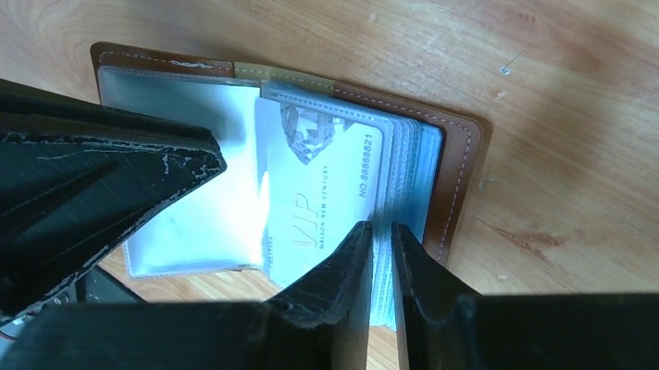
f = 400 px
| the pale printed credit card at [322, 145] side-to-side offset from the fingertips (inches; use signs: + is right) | -0.7 |
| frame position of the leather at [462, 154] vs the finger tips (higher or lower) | higher |
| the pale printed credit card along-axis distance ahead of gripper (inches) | 0.8 |
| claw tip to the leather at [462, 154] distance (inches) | 1.8 |
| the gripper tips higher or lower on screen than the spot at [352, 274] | higher |
